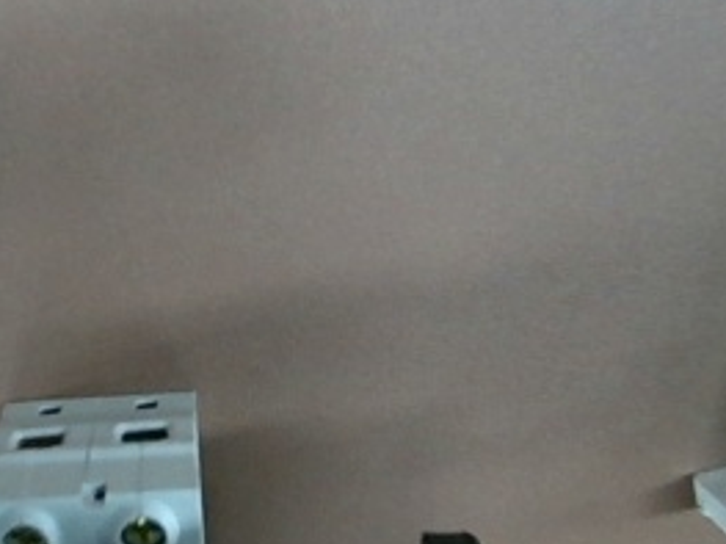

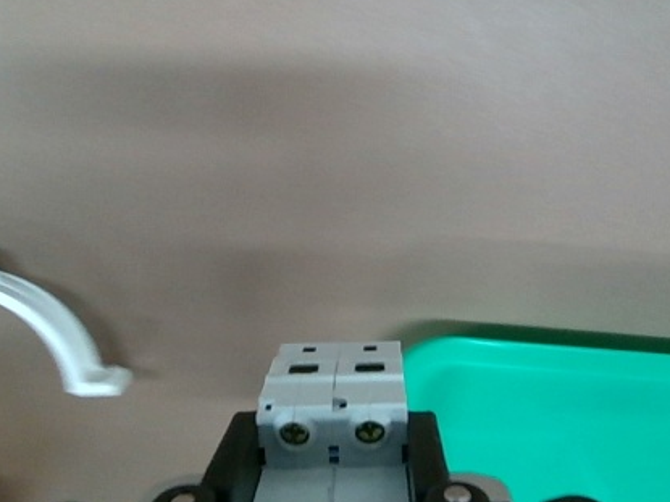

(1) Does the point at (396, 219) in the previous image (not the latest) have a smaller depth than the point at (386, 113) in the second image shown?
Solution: yes
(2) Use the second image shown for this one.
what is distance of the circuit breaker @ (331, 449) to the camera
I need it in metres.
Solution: 0.153
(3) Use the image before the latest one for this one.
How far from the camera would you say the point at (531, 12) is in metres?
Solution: 0.190
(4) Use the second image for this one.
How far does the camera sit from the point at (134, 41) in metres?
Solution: 0.290
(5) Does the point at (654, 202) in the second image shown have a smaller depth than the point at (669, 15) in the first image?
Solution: no
